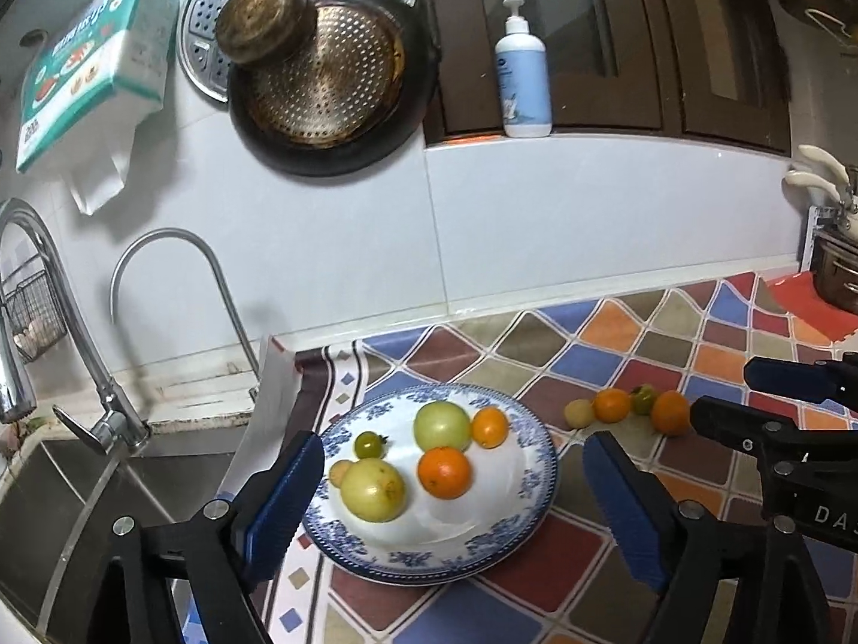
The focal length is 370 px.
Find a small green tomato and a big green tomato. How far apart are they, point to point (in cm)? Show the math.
Small green tomato: at (369, 445), depth ≈ 30.7 cm
Big green tomato: at (441, 426), depth ≈ 29.1 cm
Offset across the image ≈ 6.8 cm
Depth offset = 30.7 - 29.1 = 1.6 cm
Distance = √(offset across the image² + depth offset²) = √(6.8² + 1.6²) = 7.0 cm
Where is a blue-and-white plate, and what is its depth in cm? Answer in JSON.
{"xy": [518, 528], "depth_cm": 22.8}
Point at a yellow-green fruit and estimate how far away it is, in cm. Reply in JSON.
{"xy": [374, 490], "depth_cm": 23.8}
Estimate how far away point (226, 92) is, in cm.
28.9
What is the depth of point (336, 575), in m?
0.216
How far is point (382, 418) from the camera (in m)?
0.360
